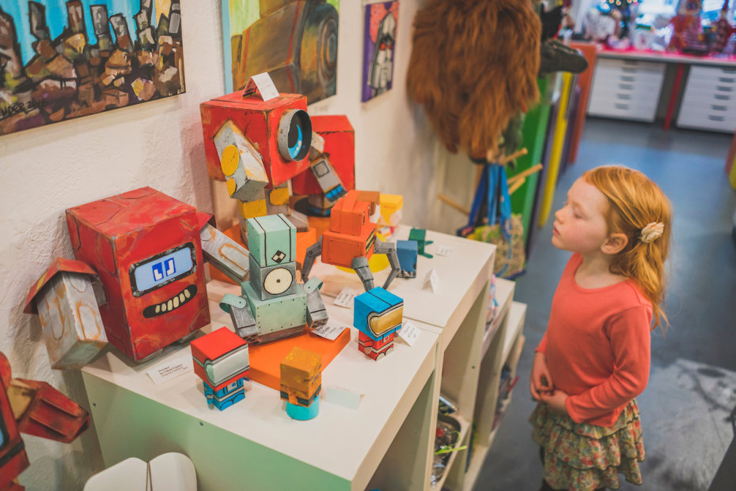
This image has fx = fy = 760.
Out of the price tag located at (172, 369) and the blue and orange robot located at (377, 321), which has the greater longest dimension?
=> the blue and orange robot
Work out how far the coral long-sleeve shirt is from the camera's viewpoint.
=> 1.79 m
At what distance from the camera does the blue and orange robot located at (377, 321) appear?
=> 1.36 m
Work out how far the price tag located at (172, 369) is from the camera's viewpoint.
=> 1.35 m
